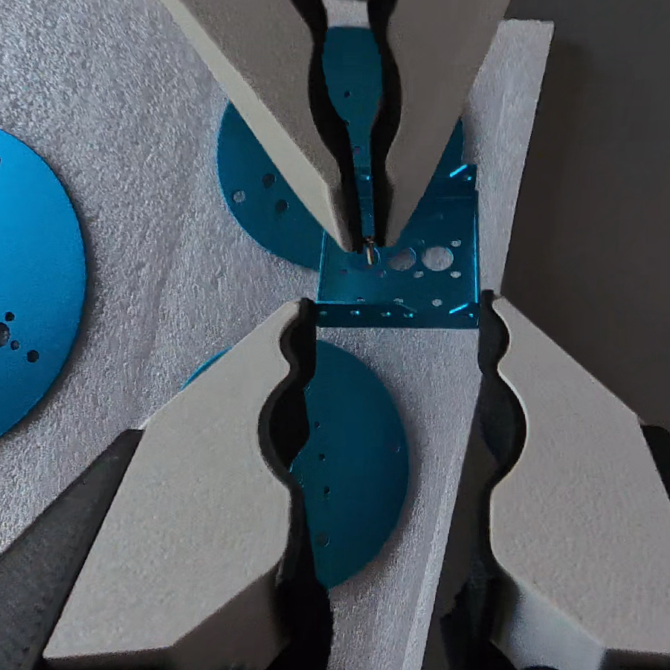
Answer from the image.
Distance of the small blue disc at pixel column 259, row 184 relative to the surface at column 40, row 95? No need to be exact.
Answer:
88 millimetres.
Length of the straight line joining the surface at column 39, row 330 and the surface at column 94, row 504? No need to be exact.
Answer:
144 millimetres.
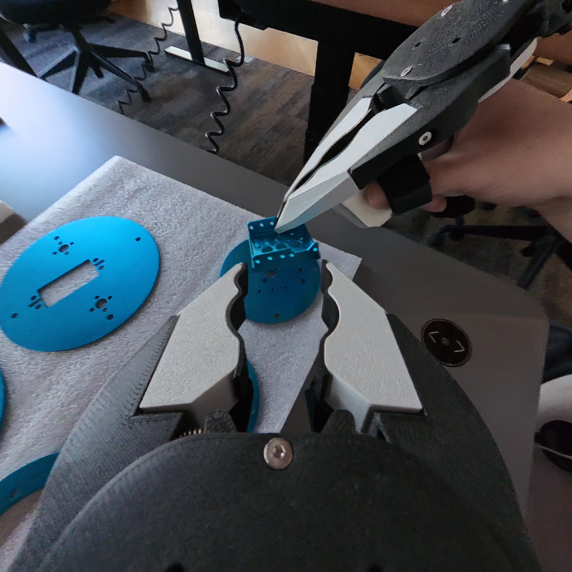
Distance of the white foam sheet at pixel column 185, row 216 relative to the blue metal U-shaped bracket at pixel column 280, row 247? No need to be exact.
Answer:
110 millimetres.
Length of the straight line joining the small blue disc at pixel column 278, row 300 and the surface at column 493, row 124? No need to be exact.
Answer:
162 millimetres.
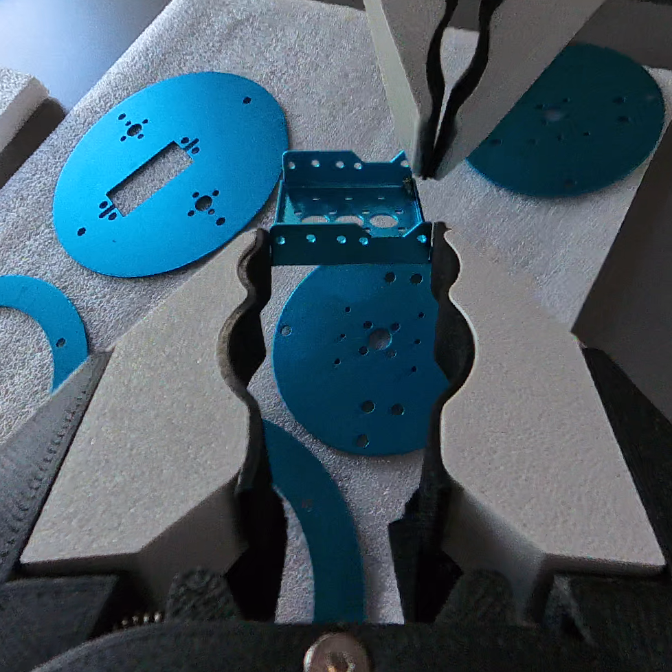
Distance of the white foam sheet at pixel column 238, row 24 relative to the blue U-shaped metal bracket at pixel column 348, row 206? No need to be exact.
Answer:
195 millimetres.
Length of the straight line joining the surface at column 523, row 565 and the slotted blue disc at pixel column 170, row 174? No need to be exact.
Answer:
239 millimetres.
